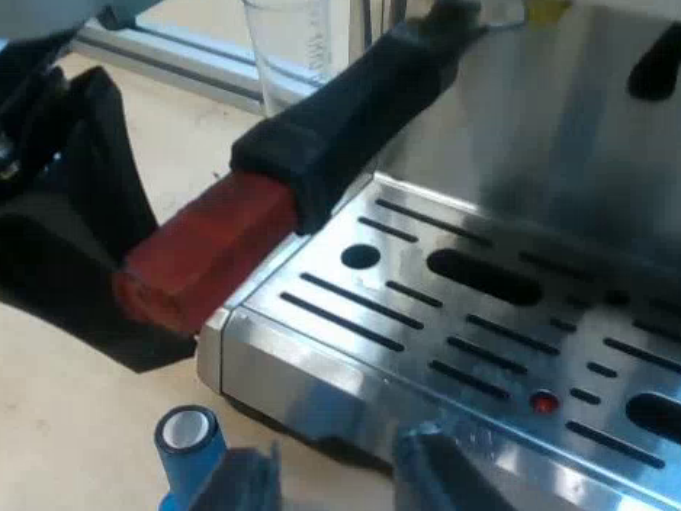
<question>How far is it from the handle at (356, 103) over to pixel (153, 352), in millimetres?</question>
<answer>90 millimetres.</answer>
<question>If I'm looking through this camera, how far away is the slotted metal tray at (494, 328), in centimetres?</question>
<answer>37.8 centimetres.</answer>
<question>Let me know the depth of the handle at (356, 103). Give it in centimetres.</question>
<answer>25.4 centimetres.</answer>
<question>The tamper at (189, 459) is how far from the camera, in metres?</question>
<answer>0.325 metres.</answer>
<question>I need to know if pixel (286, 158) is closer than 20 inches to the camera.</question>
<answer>Yes.</answer>
